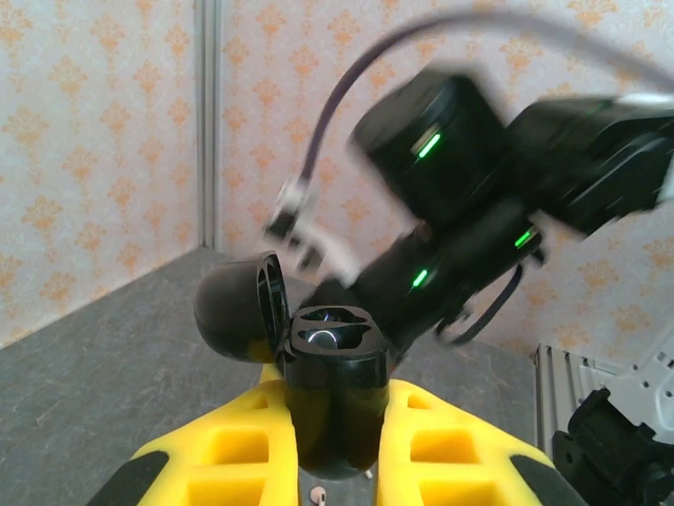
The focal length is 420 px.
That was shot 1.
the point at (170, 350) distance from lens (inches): 24.0
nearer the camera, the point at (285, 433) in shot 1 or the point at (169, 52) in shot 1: point at (285, 433) in shot 1
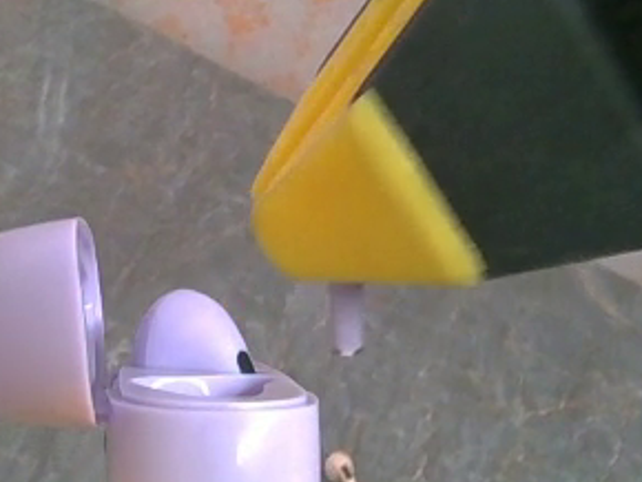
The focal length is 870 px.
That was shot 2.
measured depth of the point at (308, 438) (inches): 3.1
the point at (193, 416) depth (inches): 2.9
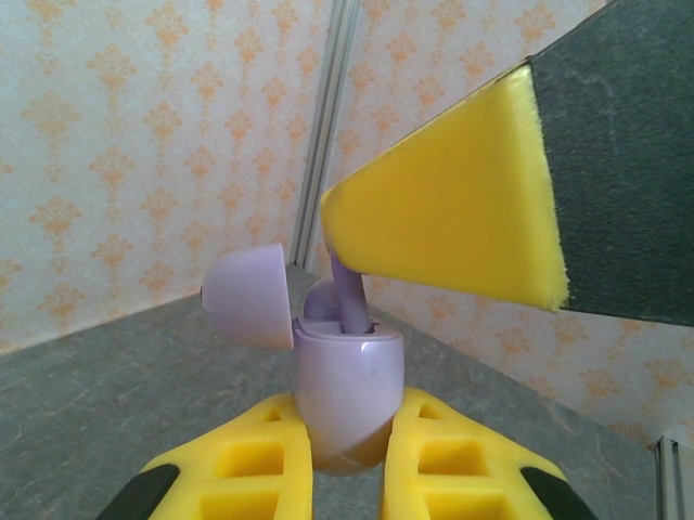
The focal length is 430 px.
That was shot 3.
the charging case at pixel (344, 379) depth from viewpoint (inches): 2.8
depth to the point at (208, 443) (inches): 2.6
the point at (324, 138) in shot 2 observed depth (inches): 5.5
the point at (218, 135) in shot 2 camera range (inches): 27.2
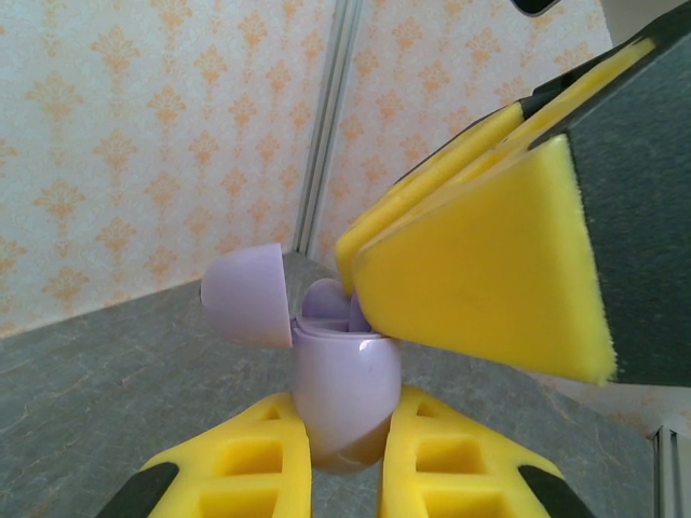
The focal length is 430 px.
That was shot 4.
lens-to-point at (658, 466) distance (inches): 22.0
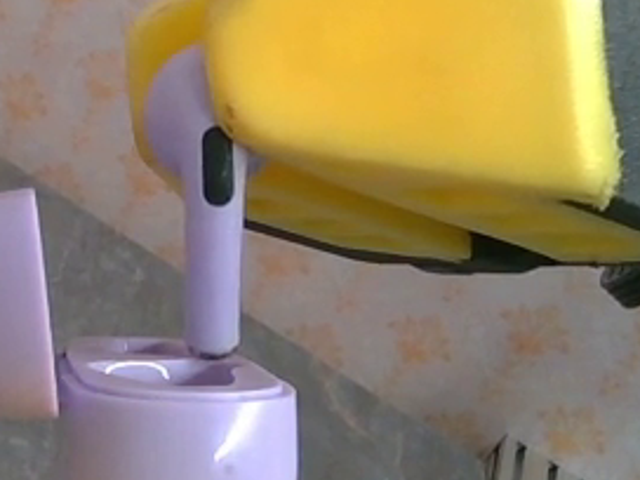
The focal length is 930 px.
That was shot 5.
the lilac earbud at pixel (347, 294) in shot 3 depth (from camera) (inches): 3.5
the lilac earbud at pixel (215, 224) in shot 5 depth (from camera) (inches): 3.5
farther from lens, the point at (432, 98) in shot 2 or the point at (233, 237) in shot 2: point at (233, 237) in shot 2
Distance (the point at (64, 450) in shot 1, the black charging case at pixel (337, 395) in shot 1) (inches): 20.2
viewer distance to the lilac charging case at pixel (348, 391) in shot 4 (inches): 2.8
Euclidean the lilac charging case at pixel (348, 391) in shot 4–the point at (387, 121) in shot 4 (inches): 30.9
